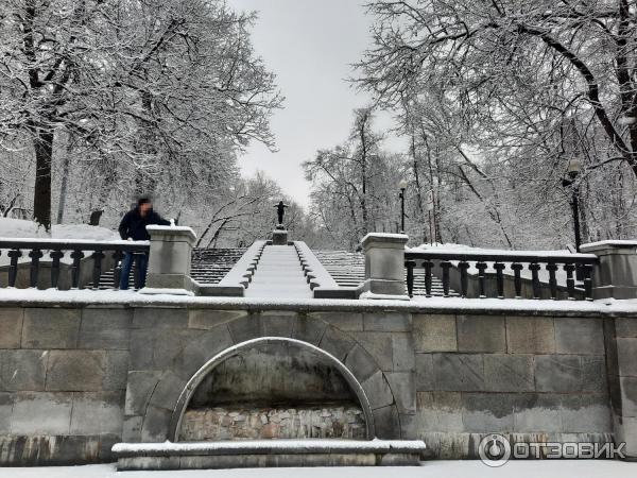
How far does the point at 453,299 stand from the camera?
6.75m

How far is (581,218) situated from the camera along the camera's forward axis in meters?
13.9

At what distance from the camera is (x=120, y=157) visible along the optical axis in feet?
38.2

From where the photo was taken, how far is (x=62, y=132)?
12.8m

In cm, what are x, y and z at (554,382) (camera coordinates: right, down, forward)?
(359, 219, 659)

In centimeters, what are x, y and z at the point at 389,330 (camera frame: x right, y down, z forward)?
(105, 137, 646)

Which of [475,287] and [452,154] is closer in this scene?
[475,287]

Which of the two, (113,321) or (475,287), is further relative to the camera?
(475,287)

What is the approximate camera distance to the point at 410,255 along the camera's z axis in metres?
6.95

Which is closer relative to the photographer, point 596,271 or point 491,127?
point 596,271

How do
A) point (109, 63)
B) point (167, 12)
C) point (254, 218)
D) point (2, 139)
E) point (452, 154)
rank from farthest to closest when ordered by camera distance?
point (254, 218) > point (452, 154) > point (167, 12) > point (109, 63) > point (2, 139)

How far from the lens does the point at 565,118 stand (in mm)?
11477

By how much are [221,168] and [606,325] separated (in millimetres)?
14191

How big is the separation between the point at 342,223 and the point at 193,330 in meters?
24.8

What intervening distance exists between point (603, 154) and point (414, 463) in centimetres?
1143

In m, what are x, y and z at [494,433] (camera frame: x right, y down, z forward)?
(2.60, 2.88, 6.41)

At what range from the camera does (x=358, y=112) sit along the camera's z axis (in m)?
29.0

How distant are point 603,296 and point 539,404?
199 cm

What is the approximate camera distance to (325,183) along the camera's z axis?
30.1 meters

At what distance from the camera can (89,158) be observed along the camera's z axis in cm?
1246

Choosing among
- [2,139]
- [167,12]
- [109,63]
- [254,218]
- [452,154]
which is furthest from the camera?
[254,218]

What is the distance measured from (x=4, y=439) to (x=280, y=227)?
1281 cm

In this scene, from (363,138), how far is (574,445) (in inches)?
970
